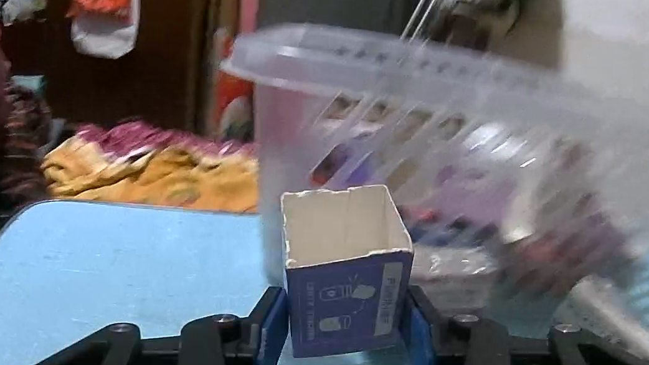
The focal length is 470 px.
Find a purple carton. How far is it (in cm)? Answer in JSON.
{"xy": [347, 243], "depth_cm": 14.4}
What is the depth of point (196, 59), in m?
2.18
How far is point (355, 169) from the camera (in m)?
0.20
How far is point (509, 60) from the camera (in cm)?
136.6
